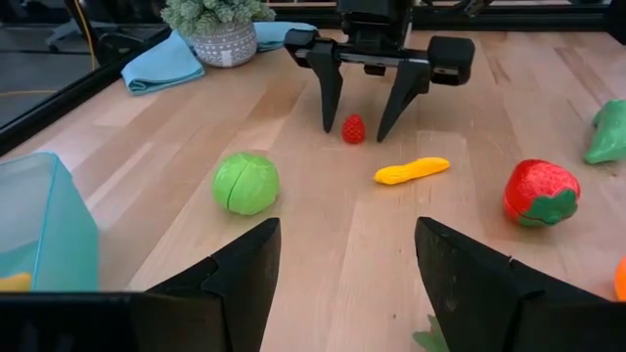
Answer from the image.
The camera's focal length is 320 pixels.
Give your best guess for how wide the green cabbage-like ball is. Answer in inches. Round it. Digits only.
2
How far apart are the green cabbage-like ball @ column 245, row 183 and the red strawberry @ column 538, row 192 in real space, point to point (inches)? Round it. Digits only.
8
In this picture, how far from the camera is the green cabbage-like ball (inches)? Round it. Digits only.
9
